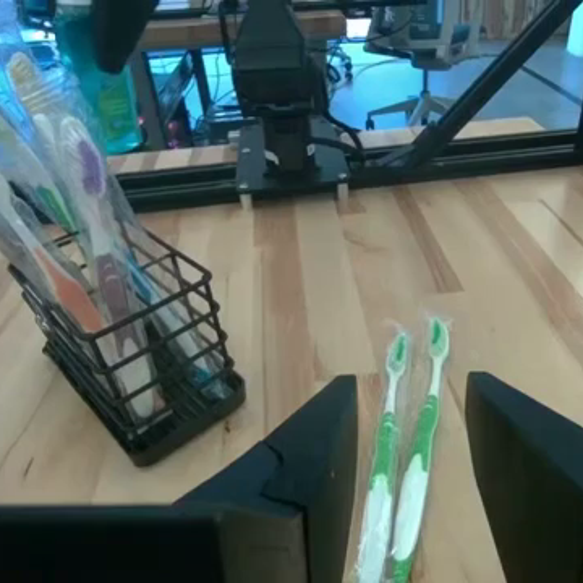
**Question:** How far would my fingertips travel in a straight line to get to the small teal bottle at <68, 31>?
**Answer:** 27.2 centimetres

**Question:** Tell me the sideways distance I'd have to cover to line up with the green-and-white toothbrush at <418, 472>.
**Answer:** 1.6 centimetres right

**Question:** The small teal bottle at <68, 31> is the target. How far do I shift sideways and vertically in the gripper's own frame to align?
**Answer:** 16.4 centimetres left, 9.2 centimetres up

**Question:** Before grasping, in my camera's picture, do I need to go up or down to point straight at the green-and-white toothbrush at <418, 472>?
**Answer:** down

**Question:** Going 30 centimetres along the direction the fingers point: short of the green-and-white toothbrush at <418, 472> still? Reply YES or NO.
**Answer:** NO

